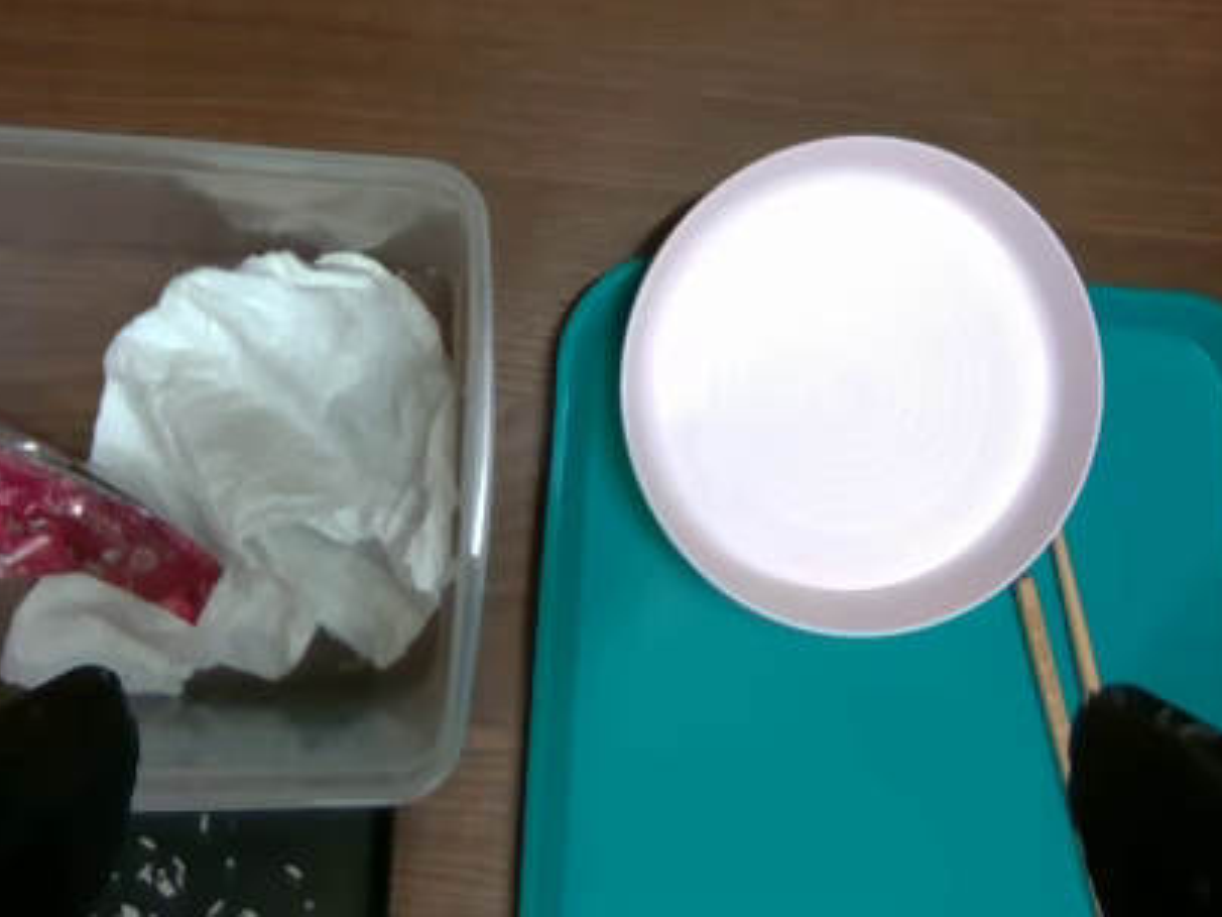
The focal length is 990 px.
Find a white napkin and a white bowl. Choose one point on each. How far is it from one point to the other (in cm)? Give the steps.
White napkin: pixel (279, 416), depth ≈ 34.8 cm
White bowl: pixel (863, 352), depth ≈ 39.0 cm
Gap across the image ≈ 21.9 cm
Depth gap = 39.0 - 34.8 = 4.2 cm
Distance = √(gap across the image² + depth gap²) = √(21.9² + 4.2²) = 22.3 cm
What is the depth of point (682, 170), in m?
0.41
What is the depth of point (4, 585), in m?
0.35
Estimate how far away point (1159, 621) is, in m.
0.40
